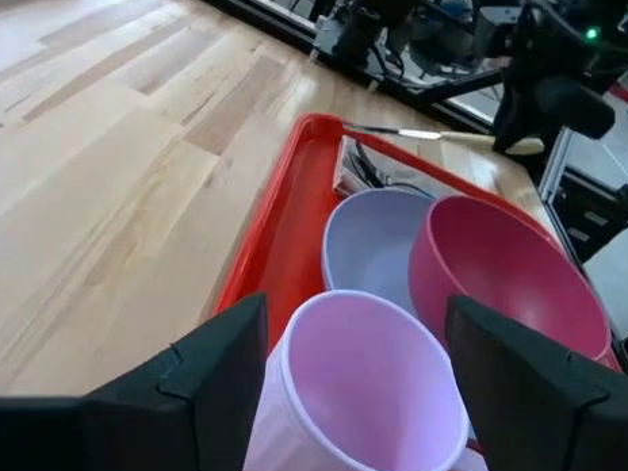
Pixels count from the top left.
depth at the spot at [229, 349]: 76 millimetres
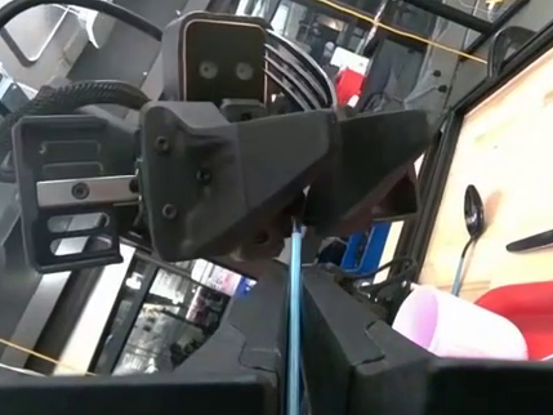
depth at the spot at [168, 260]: 153 millimetres
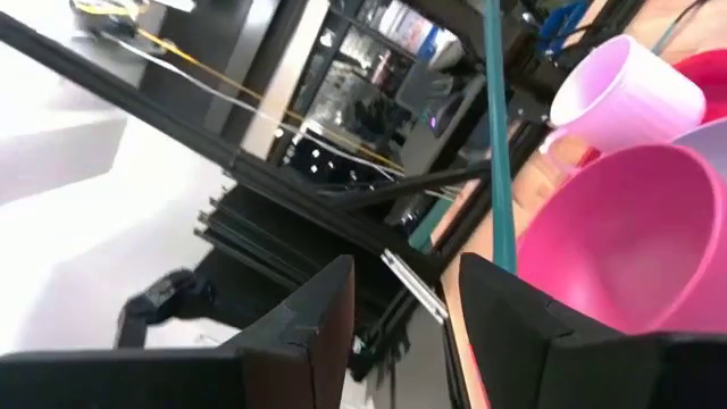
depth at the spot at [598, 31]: 551 millimetres
